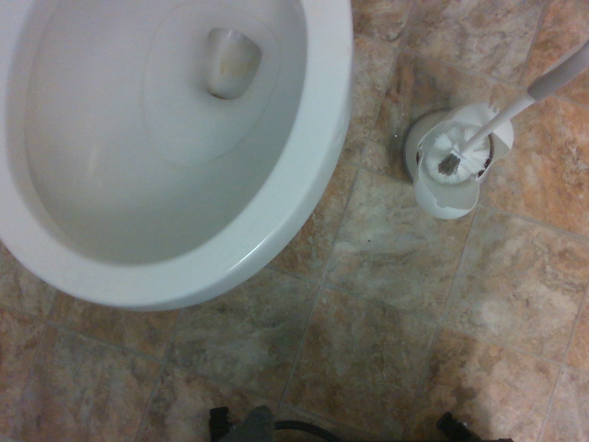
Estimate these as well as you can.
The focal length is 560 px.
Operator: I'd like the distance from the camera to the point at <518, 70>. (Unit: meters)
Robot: 0.884 meters
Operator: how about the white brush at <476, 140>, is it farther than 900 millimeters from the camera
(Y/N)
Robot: N
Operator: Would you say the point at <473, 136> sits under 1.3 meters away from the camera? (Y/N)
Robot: Y
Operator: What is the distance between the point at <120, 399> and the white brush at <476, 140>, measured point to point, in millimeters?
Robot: 656 millimeters
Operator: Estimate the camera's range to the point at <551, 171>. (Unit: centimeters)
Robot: 87.5 centimeters
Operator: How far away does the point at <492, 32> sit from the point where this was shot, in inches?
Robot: 34.9 inches
